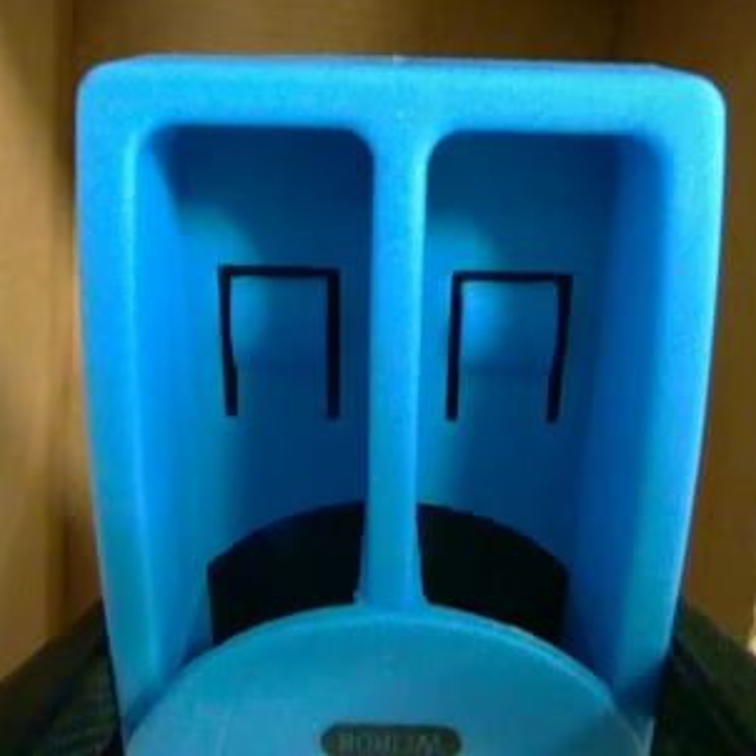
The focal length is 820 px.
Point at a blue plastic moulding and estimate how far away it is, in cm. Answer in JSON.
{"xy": [401, 239], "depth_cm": 6.2}
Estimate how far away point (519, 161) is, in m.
0.07
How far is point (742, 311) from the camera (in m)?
0.14
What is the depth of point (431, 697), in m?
0.07
